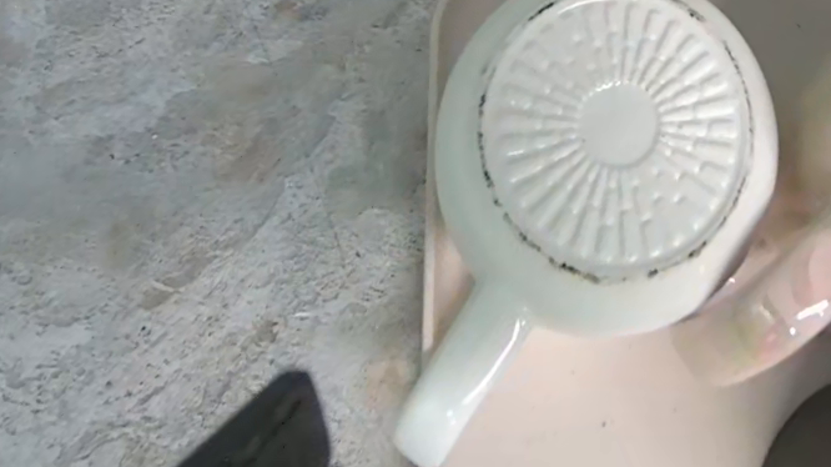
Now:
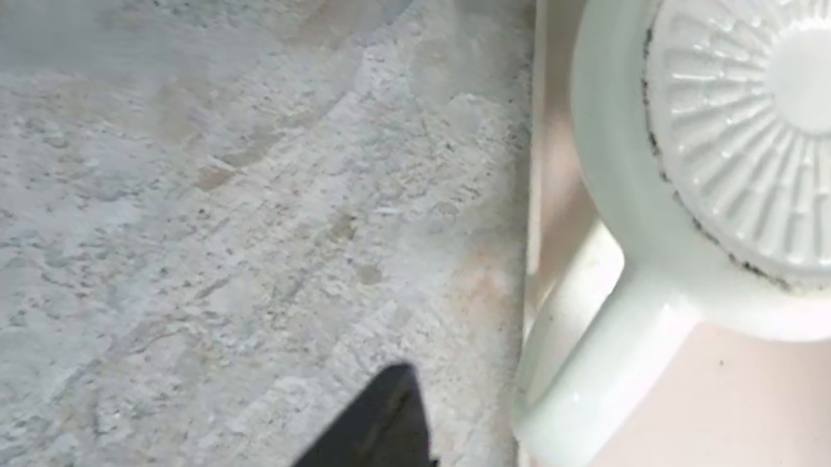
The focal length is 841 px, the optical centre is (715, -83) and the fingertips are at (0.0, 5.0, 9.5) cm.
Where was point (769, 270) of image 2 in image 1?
[582, 268]
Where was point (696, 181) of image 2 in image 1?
[523, 204]
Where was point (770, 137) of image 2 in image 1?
[582, 170]
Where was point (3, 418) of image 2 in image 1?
out of view
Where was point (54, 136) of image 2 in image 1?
[20, 275]
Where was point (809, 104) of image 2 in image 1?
[612, 143]
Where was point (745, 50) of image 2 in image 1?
[561, 107]
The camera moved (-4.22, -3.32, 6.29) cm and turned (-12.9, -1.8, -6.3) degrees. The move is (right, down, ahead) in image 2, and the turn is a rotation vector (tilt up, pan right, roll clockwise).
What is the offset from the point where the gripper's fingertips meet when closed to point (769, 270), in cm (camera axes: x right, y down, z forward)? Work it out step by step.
Same point in image 1: (582, 268)
Lens distortion: small
With the camera's turn undone = (582, 268) rotated by (12.9, 1.8, 6.3) degrees = (591, 47)
Disparity in y = 47 - 270 = -223 px
Pixels from centre = 47 - (-83) = 130 px
Depth = (focal length * move down - pixels from centre * move ahead) / disparity = (841 * (-3.32) - 130 * 6.29) / (-223) = (-2792.12 - 817.7) / (-223) = -3609.82 / (-223) = 16.2 cm
Right of the camera ~ 1.0 cm
Down from the camera ~ 6.4 cm
Offset = (right, down, depth) - fingertips = (1.0, 6.4, 16.2) - (0.0, 5.0, 9.5) = (1.0, 1.4, 6.7) cm
Between the fingers? no
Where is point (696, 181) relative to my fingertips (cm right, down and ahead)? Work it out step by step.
Same point in image 1: (523, 204)
Lens distortion: small
With the camera's turn undone = (523, 204) rotated by (12.9, 1.8, 6.3) degrees = (540, -16)
Disparity in y = -16 - 181 = -197 px
Pixels from centre = -16 - (-83) = 67 px
Depth = (focal length * move down - pixels from centre * move ahead) / disparity = (841 * (-3.32) - 67 * 6.29) / (-197) = (-2792.12 - 421.43) / (-197) = -3213.55 / (-197) = 16.3 cm
Right of the camera ~ -0.4 cm
Down from the camera ~ 4.8 cm
Offset = (right, down, depth) - fingertips = (-0.4, 4.8, 16.3) - (0.0, 5.0, 9.5) = (-0.4, -0.2, 6.8) cm
Between the fingers? no
